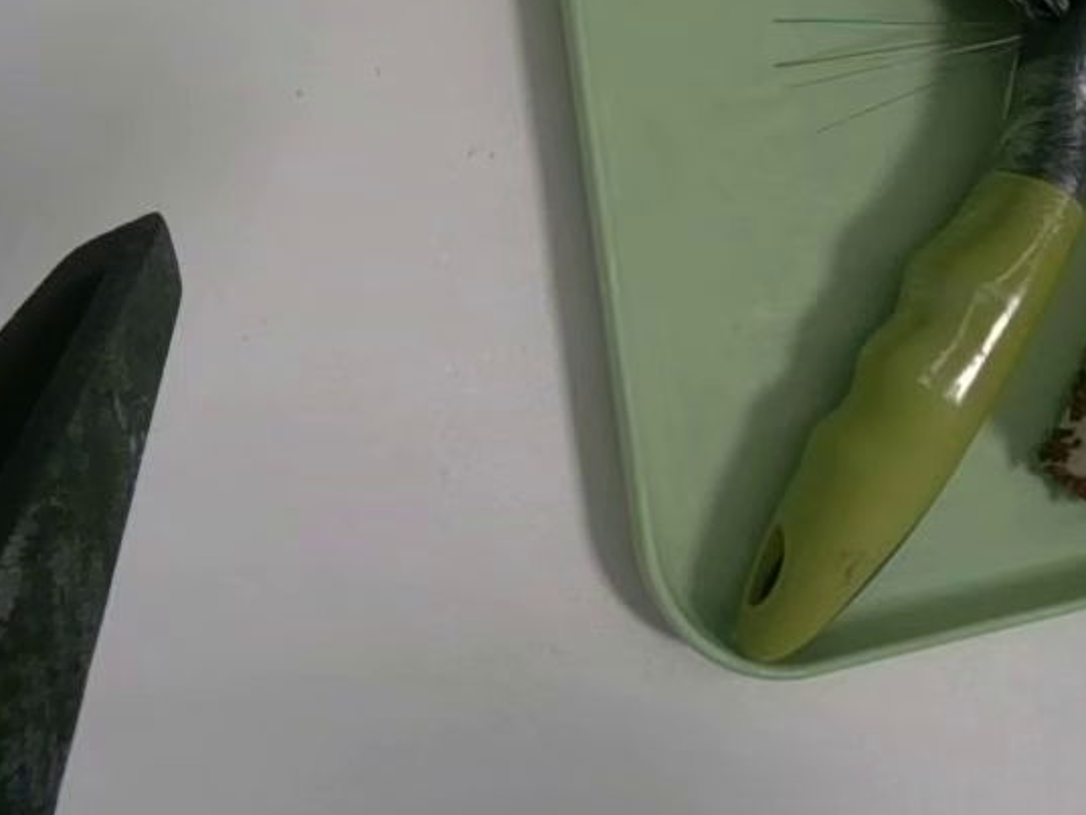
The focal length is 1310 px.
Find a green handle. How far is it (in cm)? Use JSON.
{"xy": [975, 290], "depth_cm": 27.0}
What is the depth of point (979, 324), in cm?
26.9
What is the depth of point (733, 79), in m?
0.29
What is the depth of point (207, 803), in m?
0.26
